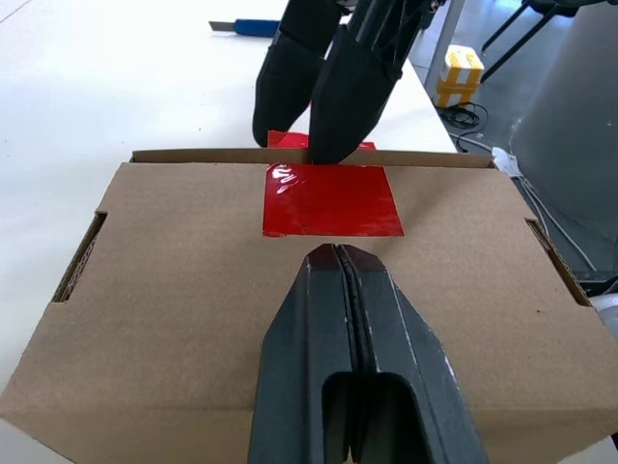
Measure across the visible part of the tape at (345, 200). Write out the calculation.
Physical span ~ 4.3 cm
Edges: (264, 200), (393, 200)
Apparent span = 393 - 264 = 129 px
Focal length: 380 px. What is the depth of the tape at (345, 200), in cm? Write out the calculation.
Distance = focal length * physical span / apparent span = 380 * 4.3 / 129 = 12.7 cm
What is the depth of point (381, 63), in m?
0.124
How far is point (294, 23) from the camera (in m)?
0.166
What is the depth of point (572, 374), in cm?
8.6
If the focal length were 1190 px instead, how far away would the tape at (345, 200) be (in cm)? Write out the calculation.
Distance = focal length * physical span / apparent span = 1190 * 4.3 / 129 = 39.7 cm
